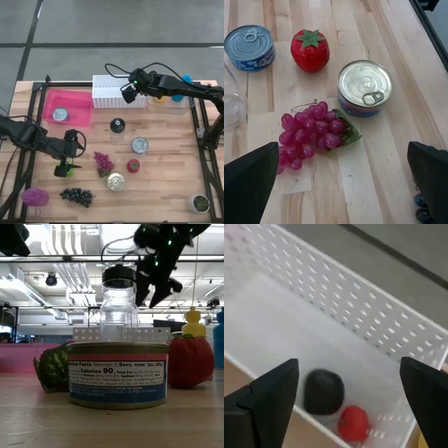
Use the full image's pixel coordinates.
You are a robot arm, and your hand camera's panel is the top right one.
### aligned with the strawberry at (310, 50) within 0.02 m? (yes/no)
No.

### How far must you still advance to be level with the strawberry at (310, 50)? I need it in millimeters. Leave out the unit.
233

